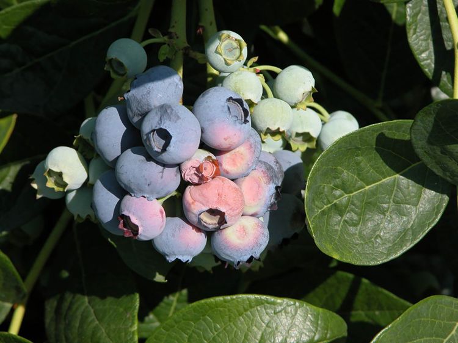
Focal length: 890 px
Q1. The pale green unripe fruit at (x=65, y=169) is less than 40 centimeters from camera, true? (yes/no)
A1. yes

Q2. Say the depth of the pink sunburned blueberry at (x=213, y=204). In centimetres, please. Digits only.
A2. 20.6

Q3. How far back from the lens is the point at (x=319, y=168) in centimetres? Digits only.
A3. 22.2

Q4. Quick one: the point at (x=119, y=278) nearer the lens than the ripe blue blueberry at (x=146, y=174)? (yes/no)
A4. no

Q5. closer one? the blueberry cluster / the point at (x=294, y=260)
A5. blueberry cluster

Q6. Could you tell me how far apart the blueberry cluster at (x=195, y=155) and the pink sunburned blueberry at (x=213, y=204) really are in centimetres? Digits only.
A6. 1.2

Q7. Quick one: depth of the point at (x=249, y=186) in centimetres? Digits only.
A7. 21.5

